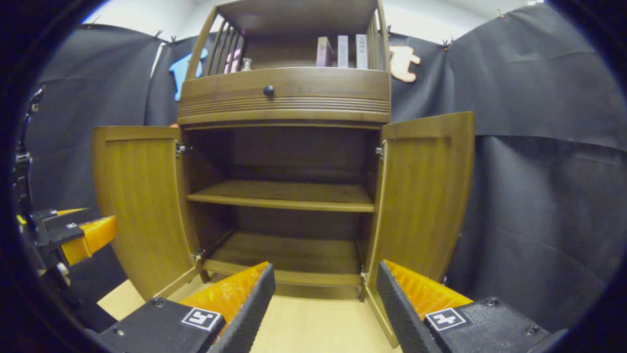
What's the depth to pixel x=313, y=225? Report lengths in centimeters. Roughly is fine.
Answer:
~88 cm.
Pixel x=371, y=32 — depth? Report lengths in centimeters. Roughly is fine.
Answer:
~58 cm.
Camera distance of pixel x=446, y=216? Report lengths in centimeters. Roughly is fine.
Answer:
~22 cm.
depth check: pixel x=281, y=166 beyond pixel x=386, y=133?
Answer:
Yes.
